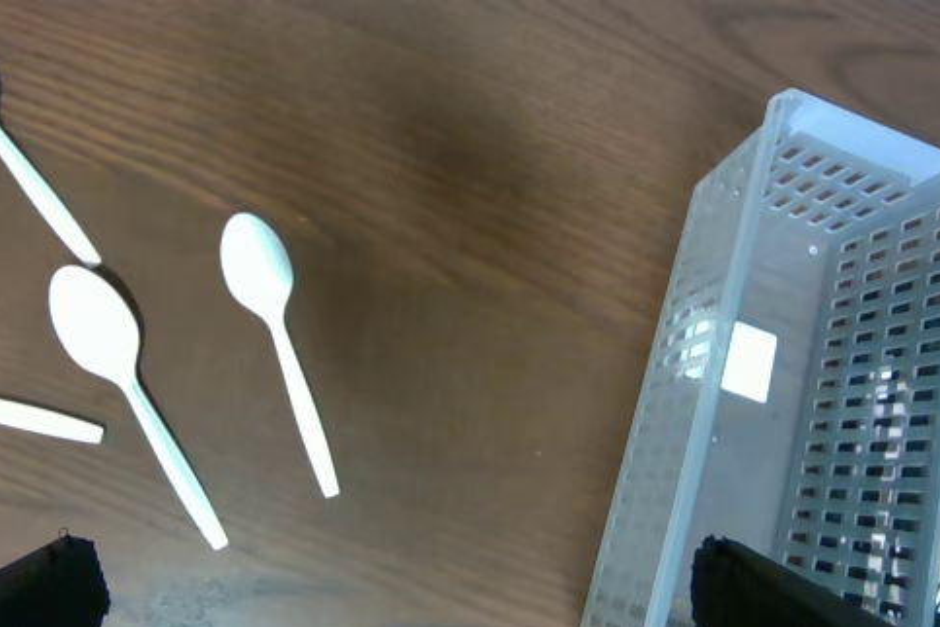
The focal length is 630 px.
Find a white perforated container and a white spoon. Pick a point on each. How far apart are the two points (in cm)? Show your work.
White perforated container: at (789, 454), depth ~ 38.3 cm
White spoon: at (257, 271), depth ~ 35.8 cm
Difference in the image plane ~ 33.6 cm
Depth difference = 38.3 - 35.8 = 2.5 cm
Distance = sqrt(difference in the image plane**2 + depth difference**2) = sqrt(33.6**2 + 2.5**2) = 33.7 cm
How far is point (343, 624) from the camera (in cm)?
33.4
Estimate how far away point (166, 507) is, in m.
0.332
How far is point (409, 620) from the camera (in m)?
0.339
